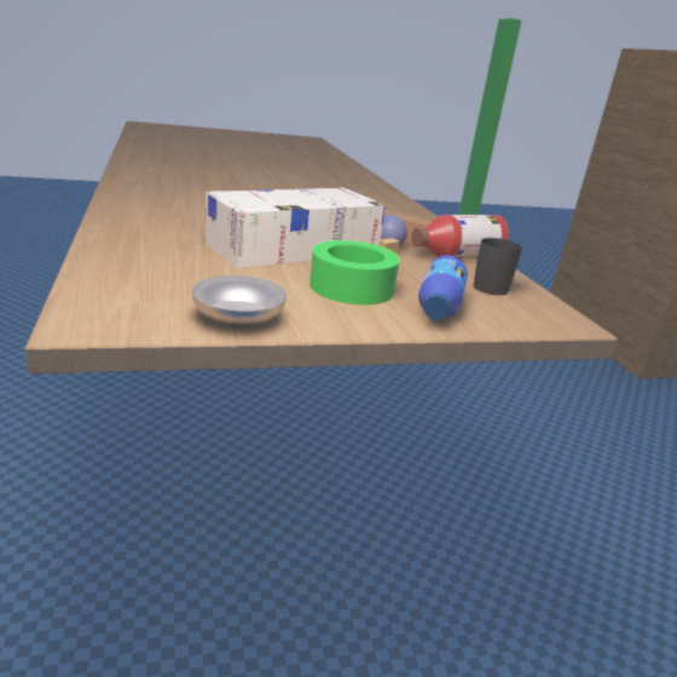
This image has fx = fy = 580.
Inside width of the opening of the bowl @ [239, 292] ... 9.8 cm
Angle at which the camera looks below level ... 26 degrees
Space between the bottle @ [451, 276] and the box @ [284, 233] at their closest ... 14.9 cm
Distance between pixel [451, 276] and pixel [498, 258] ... 12.2 cm
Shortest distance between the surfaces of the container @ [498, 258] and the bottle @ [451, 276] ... 4.0 cm
